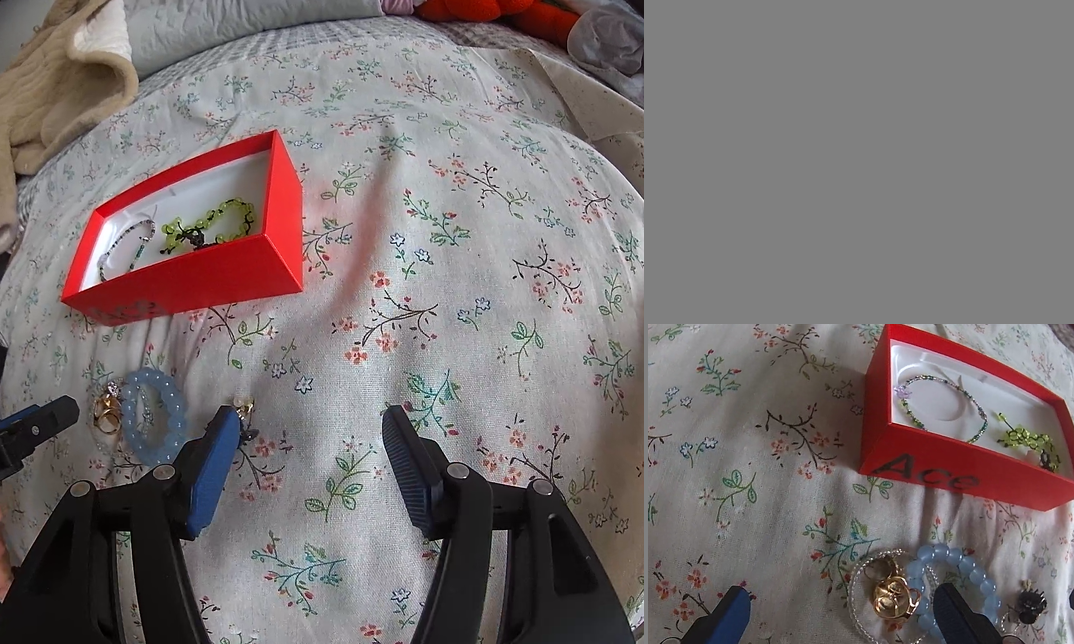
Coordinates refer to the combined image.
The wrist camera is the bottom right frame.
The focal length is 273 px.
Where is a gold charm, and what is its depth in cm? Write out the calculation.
Position in the image: (893, 600)
Opposite edges: (877, 615), (908, 585)
Apparent size = √((908 − 877)² + (615 − 585)²) = 43 px
Physical size ≈ 2.5 cm
Depth = focal length × physical size ÷ apparent size = 273 × 2.5 ÷ 43 = 15.9 cm
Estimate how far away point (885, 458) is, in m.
0.151
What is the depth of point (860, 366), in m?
0.197
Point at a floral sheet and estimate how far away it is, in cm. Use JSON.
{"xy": [703, 469], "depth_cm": 14.1}
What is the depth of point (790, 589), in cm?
14.0
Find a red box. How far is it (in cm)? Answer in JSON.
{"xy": [965, 476], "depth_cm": 15.8}
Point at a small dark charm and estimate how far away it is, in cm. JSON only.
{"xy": [1028, 605], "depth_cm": 15.7}
